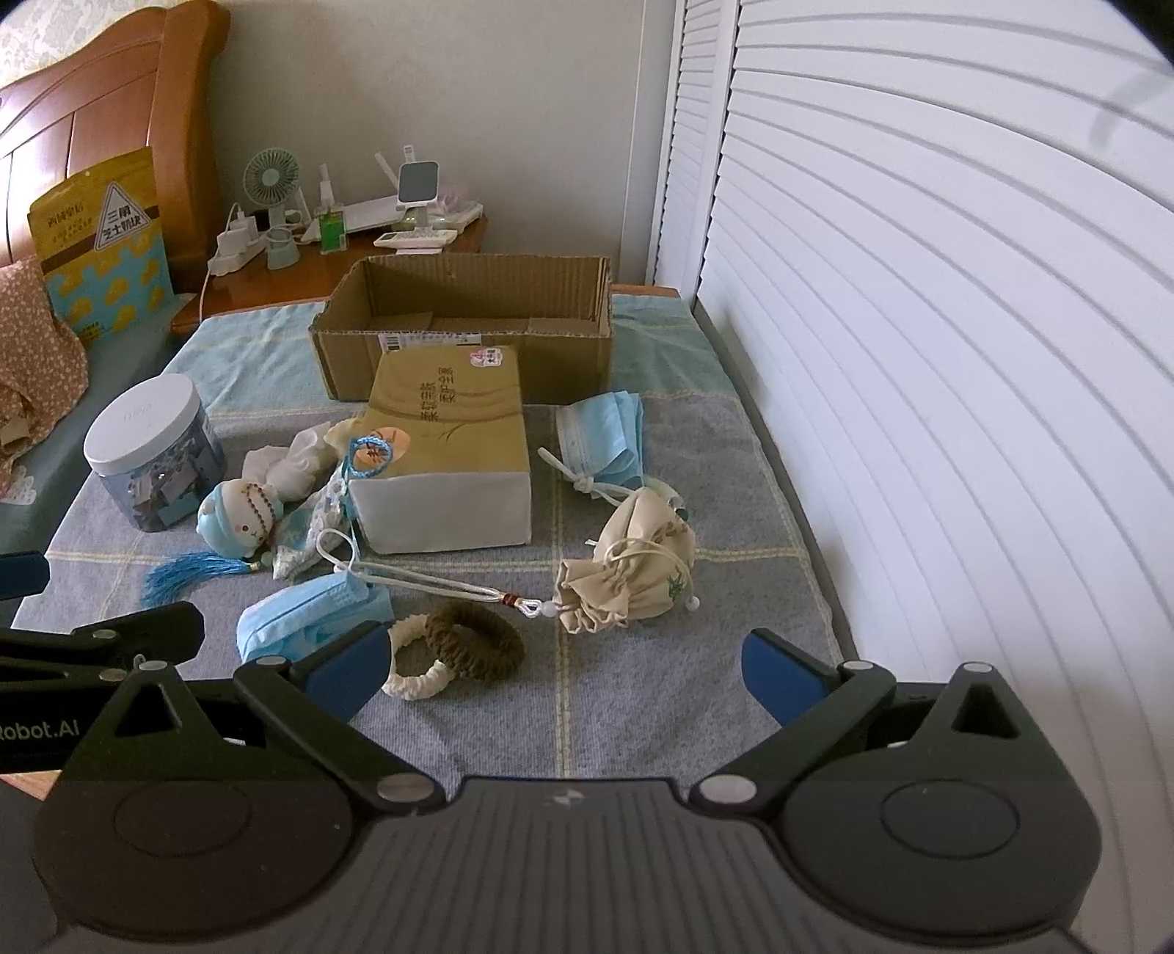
Estimate the distance from the camera to the cream scrunchie @ (409, 687). Answer in mm.
=> roughly 238 mm
Find the true width of the brown scrunchie @ (478, 643). Answer in mm.
=> roughly 45 mm
What's the camera depth reading for the blue face mask @ (295, 621) in mm?
=> roughly 232 mm
